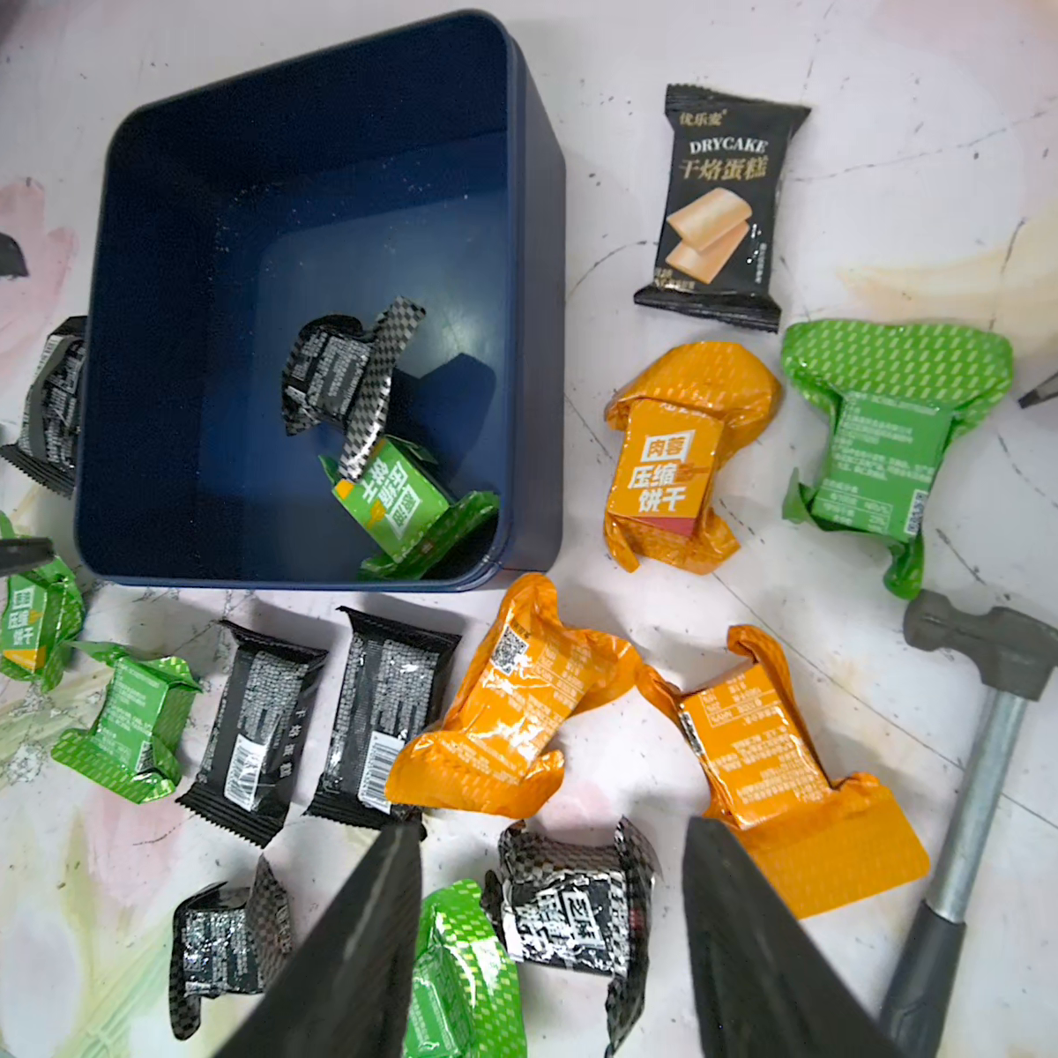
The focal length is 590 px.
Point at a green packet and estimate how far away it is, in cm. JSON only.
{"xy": [122, 755], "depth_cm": 26.8}
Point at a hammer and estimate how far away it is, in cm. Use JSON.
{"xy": [1015, 648], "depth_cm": 17.5}
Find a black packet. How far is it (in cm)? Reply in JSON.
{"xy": [733, 134], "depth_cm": 21.7}
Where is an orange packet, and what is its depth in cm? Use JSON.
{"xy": [545, 670], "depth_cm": 20.5}
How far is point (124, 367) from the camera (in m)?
0.255
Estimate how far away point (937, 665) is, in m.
0.194
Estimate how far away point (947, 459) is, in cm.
19.9
